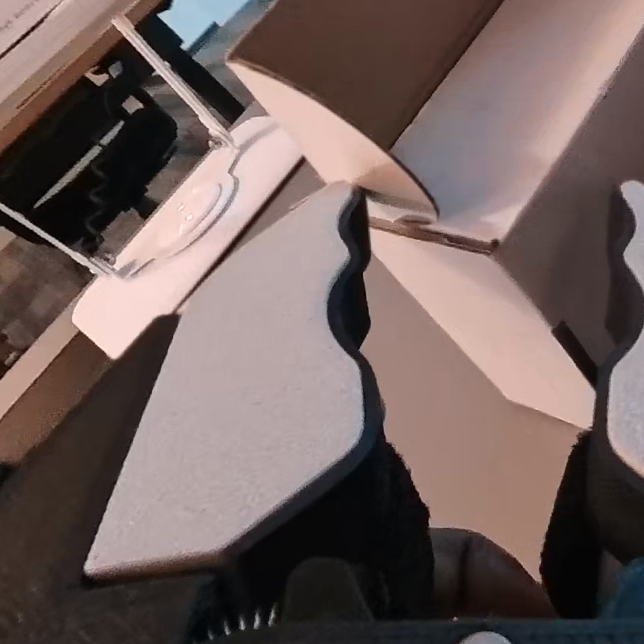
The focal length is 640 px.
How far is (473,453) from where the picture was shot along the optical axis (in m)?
0.23

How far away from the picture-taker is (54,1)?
433 mm

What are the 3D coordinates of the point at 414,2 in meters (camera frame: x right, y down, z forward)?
(0.024, -0.080, 0.150)

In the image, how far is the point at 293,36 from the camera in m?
0.14

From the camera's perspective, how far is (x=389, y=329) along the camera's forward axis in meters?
0.30

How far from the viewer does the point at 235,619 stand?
2.87 inches

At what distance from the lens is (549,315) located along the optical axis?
14.1 centimetres

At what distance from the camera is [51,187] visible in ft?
6.19

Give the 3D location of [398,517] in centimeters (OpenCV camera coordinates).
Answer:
(2.9, 6.1, 21.7)

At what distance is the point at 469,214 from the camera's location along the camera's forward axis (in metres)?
0.13

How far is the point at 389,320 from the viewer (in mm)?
306
